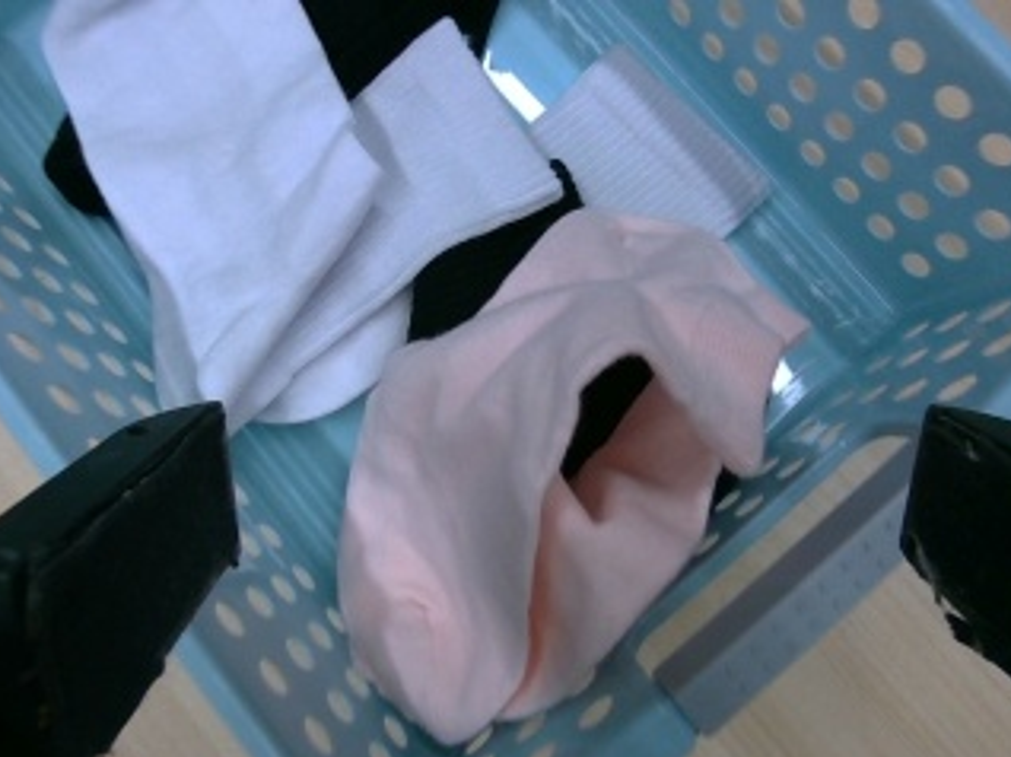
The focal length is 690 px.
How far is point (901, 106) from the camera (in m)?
0.170
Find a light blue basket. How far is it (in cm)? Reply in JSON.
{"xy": [964, 236], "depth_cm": 18.1}
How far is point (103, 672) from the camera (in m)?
0.062
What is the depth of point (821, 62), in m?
0.181
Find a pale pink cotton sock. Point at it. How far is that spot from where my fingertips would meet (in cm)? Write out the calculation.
Where the fingertips would meet: pixel (562, 421), depth ≈ 11.2 cm
Pale pink cotton sock: pixel (440, 596), depth ≈ 17.0 cm
Ahead = object depth - fingertip depth = 17.0 - 11.2 = 5.8 cm
Right of the fingertips ≈ -2.5 cm
Down from the fingertips ≈ 4.7 cm
Distance = √(ahead² + right² + down²) = √(5.8² + (-2.5)² + 4.7²) = 7.9 cm
